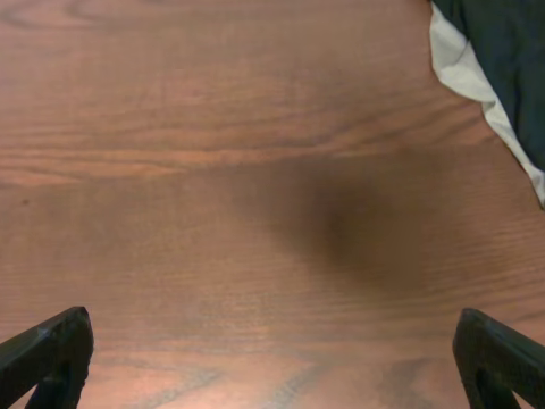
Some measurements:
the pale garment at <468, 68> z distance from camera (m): 0.355
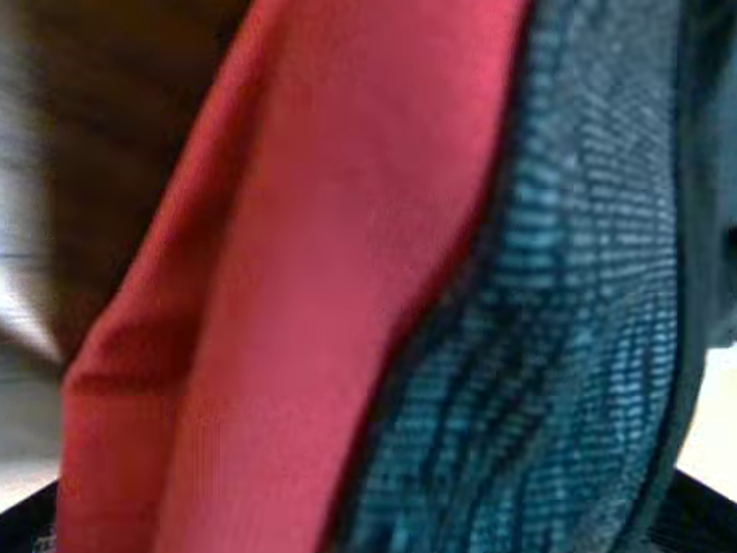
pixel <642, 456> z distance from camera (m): 0.073
